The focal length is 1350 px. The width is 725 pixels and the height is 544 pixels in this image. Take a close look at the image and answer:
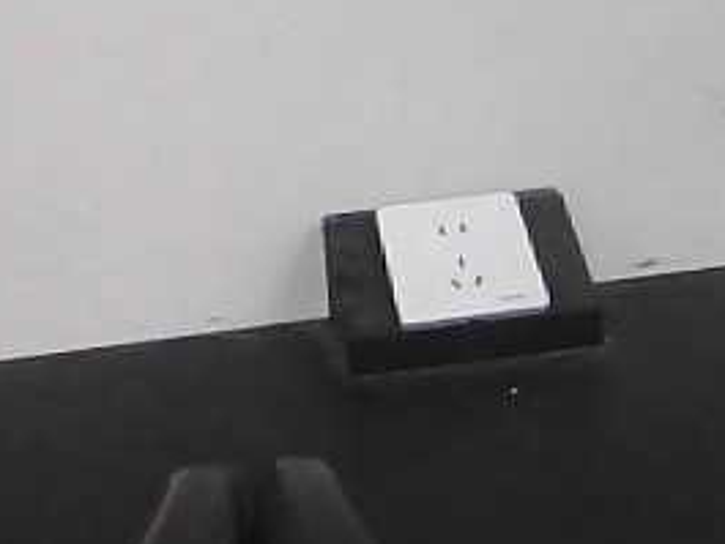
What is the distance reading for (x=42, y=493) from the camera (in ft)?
2.20

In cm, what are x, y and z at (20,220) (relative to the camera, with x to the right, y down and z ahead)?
(-20.6, -3.1, 79.6)

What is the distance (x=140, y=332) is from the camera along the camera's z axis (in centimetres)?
83.3

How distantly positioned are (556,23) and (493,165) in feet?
0.30

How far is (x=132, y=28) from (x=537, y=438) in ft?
1.06

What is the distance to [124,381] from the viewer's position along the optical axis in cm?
77.9

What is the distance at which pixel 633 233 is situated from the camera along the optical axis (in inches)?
33.98

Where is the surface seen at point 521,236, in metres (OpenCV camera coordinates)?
(0.092, -0.021, 0.800)

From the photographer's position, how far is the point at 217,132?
797mm

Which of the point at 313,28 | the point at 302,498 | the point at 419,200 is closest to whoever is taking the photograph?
the point at 302,498

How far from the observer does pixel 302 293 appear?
842 mm

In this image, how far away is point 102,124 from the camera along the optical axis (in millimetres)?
784

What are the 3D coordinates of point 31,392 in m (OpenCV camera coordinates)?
(-0.193, 0.070, 0.776)

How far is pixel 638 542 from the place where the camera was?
0.60m

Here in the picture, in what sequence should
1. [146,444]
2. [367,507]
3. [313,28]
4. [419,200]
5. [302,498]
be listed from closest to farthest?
1. [302,498]
2. [367,507]
3. [146,444]
4. [313,28]
5. [419,200]

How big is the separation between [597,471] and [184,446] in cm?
20.9

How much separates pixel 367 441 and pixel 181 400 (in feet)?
0.39

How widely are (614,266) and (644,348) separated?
106 millimetres

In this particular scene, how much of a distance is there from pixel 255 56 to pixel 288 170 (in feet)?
0.24

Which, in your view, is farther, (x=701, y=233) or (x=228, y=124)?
(x=701, y=233)

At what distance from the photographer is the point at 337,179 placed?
2.687 ft

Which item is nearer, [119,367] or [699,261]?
[119,367]

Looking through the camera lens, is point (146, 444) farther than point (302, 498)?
Yes
